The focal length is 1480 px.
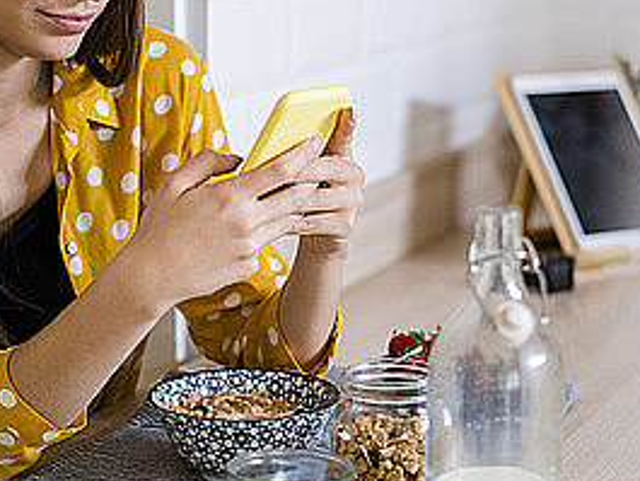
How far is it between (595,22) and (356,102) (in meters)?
0.56

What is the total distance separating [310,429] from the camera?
101cm

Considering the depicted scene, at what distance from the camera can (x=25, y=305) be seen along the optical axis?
1.19 m

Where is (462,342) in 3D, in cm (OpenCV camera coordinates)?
(8, 6, 81)

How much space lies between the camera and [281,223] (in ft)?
3.31

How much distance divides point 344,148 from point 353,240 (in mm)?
598

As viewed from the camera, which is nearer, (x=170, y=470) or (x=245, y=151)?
(x=170, y=470)

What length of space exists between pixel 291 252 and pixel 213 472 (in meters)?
0.53

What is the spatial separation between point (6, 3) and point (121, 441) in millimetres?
327

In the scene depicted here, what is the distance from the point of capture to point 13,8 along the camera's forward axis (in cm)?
107

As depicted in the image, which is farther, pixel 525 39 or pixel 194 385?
pixel 525 39

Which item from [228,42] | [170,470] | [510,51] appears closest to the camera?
[170,470]

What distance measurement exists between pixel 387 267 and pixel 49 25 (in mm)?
788

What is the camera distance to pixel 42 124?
3.96ft

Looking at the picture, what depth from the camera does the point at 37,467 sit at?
107 centimetres

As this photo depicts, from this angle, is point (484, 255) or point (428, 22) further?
point (428, 22)

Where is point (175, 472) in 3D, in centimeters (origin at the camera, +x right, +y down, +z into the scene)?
(-10, 16, 104)

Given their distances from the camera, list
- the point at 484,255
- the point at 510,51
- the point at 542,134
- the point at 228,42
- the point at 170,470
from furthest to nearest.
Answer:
1. the point at 510,51
2. the point at 542,134
3. the point at 228,42
4. the point at 170,470
5. the point at 484,255

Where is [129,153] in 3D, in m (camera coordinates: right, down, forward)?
(-0.16, -0.07, 1.23)

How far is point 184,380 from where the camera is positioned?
1092mm

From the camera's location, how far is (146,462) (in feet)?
3.49

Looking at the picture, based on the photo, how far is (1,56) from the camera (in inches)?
45.5

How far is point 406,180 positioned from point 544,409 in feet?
3.44
